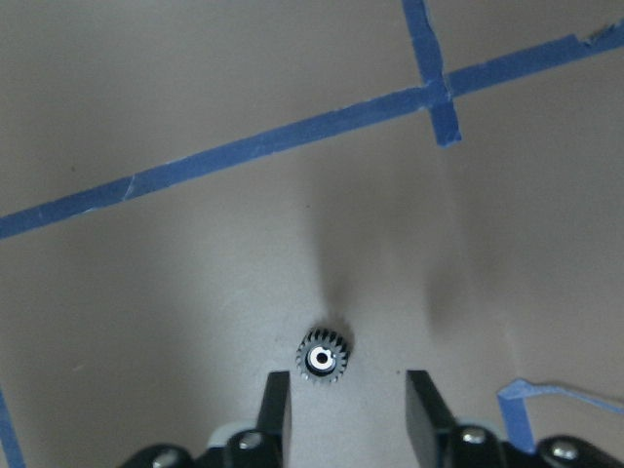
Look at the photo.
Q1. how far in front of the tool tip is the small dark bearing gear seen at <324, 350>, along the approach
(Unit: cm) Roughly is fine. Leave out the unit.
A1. 3

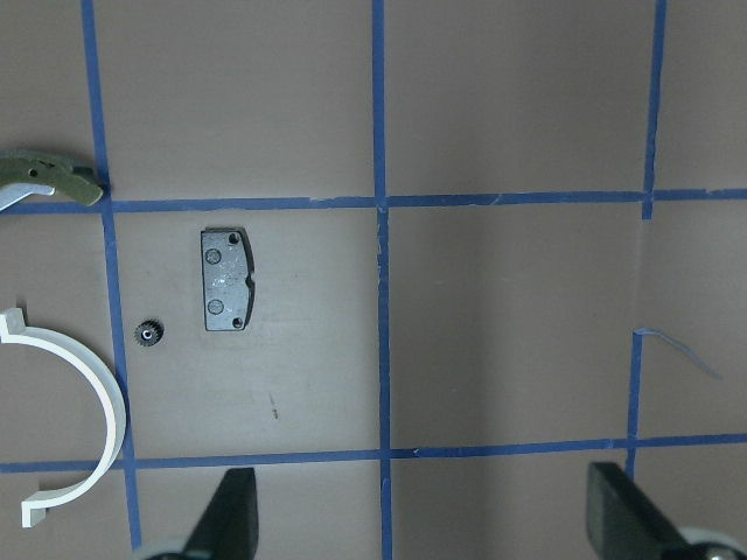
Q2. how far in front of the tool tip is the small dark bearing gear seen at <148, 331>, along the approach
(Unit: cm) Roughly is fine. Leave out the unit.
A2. 32

